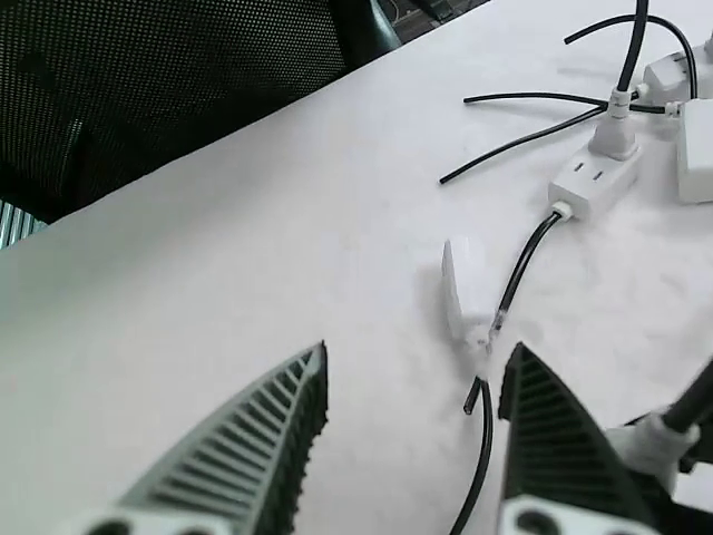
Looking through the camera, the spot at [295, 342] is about 0.283 metres away.
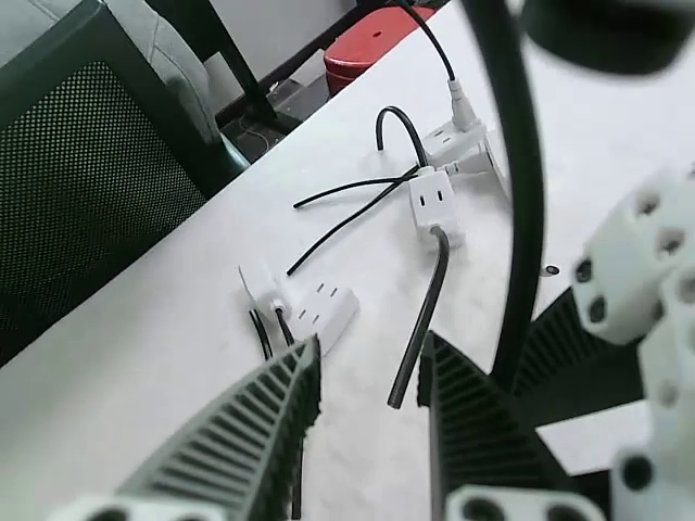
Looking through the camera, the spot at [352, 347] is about 0.269 metres away.
